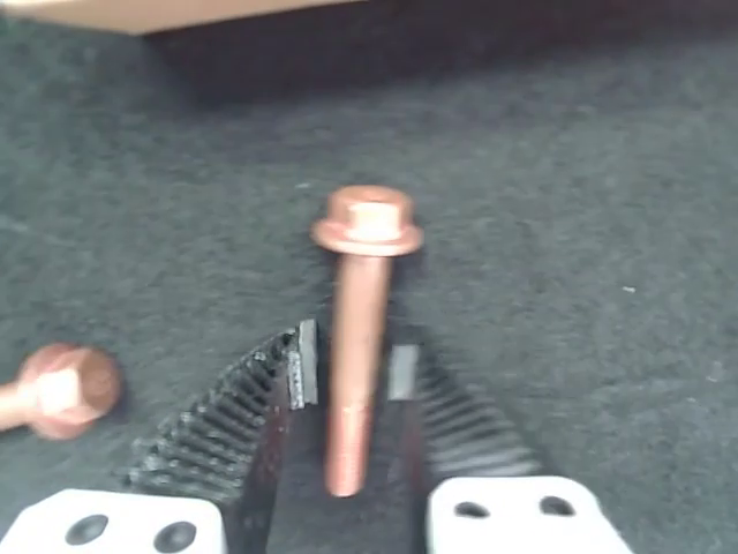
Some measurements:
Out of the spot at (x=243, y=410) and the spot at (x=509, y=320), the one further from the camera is the spot at (x=509, y=320).
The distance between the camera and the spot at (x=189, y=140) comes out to 12.1 cm.
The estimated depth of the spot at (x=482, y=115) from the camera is 11.7 cm.
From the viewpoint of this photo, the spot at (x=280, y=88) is 11.5 cm away.
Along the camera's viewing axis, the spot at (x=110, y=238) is 13.0 cm out.
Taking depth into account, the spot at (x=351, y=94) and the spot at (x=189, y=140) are 3.8 cm apart.
